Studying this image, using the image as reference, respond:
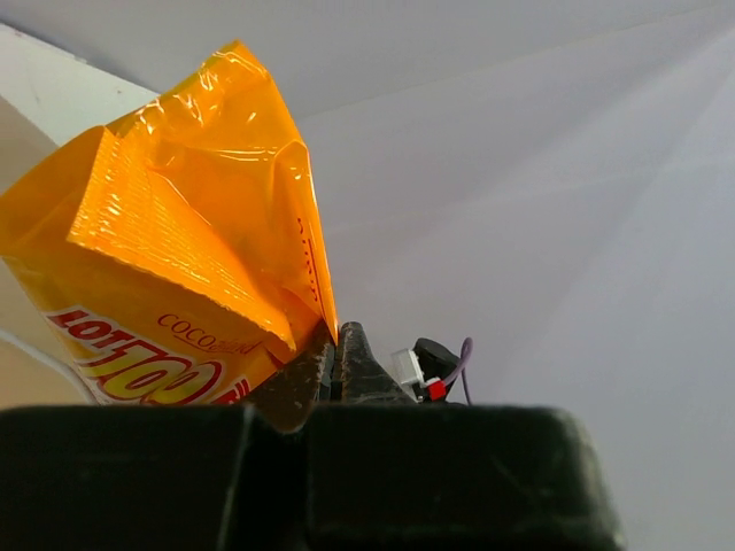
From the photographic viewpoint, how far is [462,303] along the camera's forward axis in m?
0.877

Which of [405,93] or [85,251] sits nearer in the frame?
[85,251]

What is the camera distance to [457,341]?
882mm

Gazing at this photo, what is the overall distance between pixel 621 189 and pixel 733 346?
12.33 inches

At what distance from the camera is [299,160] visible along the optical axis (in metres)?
0.129

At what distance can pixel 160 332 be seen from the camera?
4.61 inches

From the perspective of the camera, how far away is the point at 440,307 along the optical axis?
0.894 m

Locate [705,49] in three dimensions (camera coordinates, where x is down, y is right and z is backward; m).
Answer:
(-0.363, 0.548, -0.705)

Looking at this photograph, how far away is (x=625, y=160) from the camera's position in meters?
0.759

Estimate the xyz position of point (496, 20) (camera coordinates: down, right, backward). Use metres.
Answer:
(-0.394, 0.209, -0.677)

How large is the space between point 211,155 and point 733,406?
0.945 metres

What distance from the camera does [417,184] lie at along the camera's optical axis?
88.5cm

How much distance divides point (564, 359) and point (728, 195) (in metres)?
0.372

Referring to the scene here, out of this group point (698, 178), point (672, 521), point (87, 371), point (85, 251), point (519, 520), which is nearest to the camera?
point (519, 520)

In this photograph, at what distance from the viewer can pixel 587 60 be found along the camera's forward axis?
760mm

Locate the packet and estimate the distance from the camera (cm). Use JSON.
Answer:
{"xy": [173, 254], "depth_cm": 10.8}

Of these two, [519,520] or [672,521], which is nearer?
[519,520]

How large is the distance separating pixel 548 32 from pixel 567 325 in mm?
505
